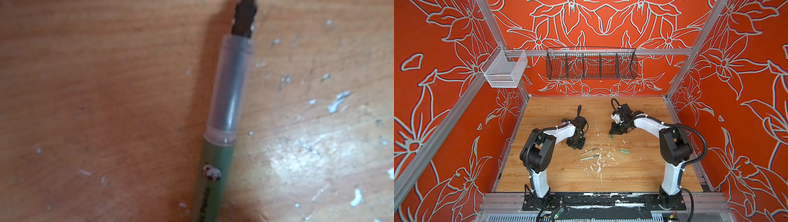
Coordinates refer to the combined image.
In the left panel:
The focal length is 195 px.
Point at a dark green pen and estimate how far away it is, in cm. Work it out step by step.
Pixel: (212, 182)
Endpoints: (204, 134), (236, 140)
Span in the image = √((236 − 204)² + (140 − 134)²) = 33 px
Physical span ≈ 1.2 cm
Depth = focal length × physical span ÷ span in the image = 195 × 1.2 ÷ 33 = 7.1 cm
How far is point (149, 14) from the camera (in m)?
0.06
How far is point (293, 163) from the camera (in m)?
0.08
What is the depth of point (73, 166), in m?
0.08
